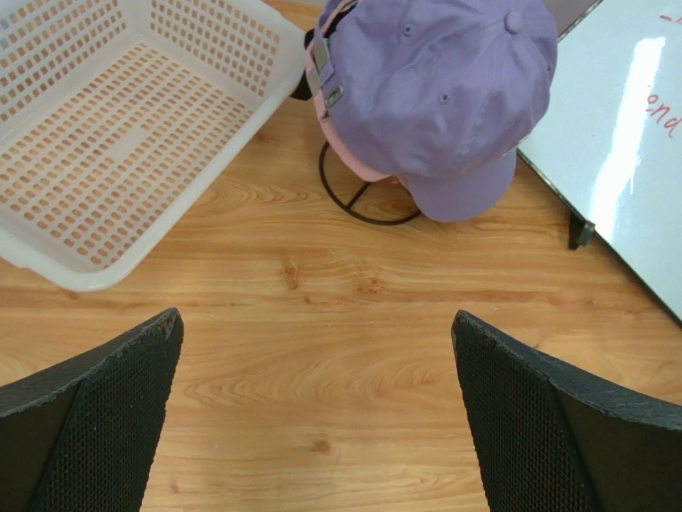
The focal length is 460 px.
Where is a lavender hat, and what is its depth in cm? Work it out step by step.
Location: (430, 70)
Endpoints: (317, 110), (545, 110)
Apparent size = 545 - 317 = 228 px
Physical size ≈ 18.2 cm
Depth = focal length * physical size / apparent size = 460 * 18.2 / 228 = 36.7 cm
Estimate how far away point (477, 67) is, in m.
0.324
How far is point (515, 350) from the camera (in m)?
0.106
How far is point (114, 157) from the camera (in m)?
0.490
